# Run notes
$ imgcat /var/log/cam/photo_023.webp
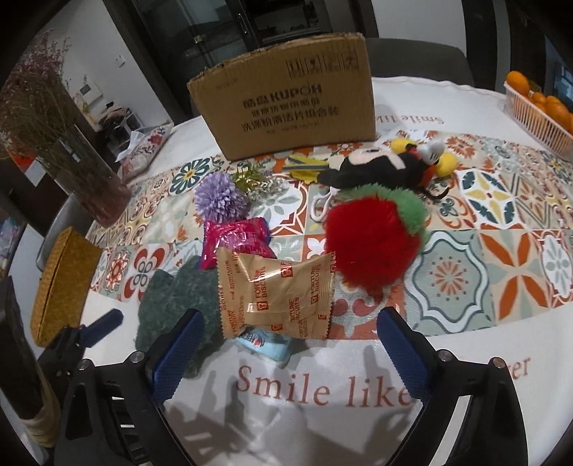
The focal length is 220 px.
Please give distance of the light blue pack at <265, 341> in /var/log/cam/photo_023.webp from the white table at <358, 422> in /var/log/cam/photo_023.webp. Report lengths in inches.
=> 3.8
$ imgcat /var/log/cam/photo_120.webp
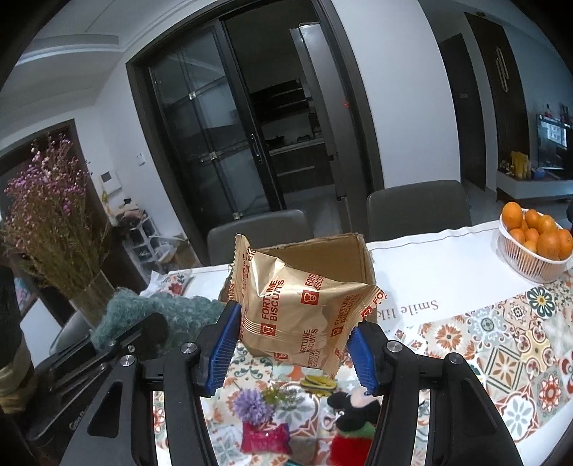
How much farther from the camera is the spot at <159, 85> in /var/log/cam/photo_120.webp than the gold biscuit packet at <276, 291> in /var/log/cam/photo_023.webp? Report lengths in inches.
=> 40.0
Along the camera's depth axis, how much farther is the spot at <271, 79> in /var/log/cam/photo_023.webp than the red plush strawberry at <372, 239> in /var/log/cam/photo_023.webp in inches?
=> 2.5
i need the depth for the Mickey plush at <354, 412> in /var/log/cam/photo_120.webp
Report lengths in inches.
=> 8.2
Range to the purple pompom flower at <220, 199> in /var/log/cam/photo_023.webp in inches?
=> 8.7
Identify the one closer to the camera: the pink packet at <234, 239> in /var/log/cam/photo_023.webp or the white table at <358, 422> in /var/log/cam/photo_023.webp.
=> white table
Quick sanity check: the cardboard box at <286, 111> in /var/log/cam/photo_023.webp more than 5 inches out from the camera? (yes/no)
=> yes
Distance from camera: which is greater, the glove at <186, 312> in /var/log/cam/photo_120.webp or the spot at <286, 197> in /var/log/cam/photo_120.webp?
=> spot at <286, 197> in /var/log/cam/photo_120.webp
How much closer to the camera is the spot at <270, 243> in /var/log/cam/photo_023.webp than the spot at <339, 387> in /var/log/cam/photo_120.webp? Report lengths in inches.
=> 2.5
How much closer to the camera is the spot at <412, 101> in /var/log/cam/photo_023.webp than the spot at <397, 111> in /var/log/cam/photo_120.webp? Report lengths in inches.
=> 27.1
